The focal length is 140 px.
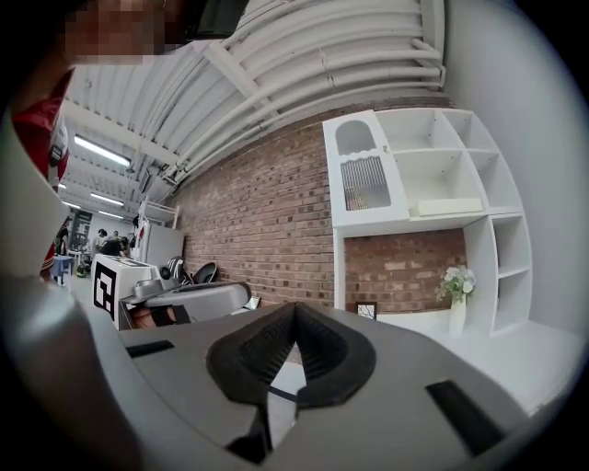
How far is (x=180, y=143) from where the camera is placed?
1.67 meters

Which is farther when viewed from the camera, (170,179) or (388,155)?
(170,179)

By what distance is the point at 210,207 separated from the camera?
1641 mm

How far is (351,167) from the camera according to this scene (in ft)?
1.92

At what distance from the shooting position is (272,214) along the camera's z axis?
114.1cm

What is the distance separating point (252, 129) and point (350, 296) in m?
1.84

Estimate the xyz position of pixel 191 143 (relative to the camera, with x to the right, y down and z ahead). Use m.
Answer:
(-1.728, -1.493, 1.746)

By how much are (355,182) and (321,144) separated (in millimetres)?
740

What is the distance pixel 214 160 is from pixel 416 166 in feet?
7.87

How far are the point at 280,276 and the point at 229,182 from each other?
1.29 meters

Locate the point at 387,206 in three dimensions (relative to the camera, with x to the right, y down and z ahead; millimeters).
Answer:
(359, -107, 483)

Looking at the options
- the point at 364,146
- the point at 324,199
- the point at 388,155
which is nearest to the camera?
the point at 388,155

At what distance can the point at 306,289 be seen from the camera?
89.9cm

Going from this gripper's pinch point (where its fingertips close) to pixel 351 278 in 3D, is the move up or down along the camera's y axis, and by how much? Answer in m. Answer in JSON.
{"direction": "down", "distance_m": 0.216}

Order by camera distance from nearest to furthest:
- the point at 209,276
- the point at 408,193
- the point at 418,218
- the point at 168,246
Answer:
the point at 418,218 < the point at 408,193 < the point at 209,276 < the point at 168,246

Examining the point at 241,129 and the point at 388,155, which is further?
the point at 241,129

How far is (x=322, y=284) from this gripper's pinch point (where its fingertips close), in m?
0.82

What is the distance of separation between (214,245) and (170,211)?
1567mm

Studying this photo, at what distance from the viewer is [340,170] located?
1.974ft

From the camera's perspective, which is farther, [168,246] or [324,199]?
[168,246]

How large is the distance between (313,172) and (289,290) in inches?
36.06

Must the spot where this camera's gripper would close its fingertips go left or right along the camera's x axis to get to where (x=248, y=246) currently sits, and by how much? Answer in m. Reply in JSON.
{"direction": "left", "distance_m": 0.413}

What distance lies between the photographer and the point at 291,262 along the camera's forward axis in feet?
3.23

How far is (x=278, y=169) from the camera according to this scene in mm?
1221

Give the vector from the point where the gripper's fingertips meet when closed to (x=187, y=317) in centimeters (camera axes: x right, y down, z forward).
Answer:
(-9.1, 2.3, -1.2)

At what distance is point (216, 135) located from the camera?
140.9cm

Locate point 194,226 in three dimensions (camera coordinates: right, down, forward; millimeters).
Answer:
(-1473, -104, 1759)
